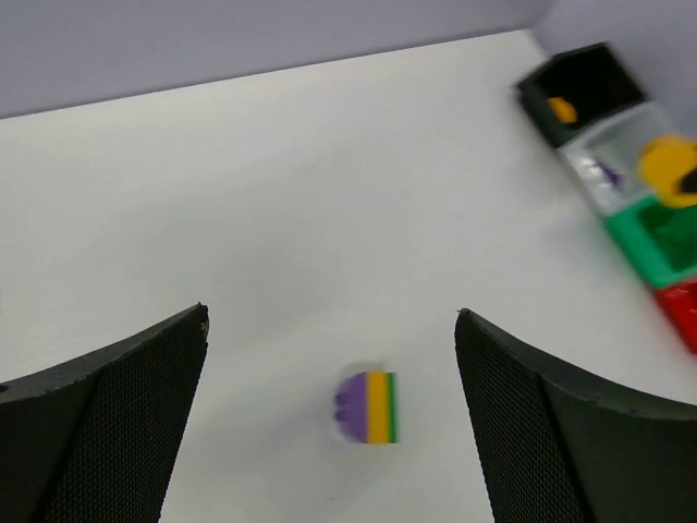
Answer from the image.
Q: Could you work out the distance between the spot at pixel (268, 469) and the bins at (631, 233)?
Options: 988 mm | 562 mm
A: 562 mm
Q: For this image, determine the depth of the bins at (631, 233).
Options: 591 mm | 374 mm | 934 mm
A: 591 mm
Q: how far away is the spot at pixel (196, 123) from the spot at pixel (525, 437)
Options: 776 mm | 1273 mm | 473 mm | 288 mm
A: 473 mm
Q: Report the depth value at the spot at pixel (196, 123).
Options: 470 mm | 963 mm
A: 470 mm
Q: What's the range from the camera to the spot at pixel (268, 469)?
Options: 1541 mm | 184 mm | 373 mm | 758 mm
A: 373 mm
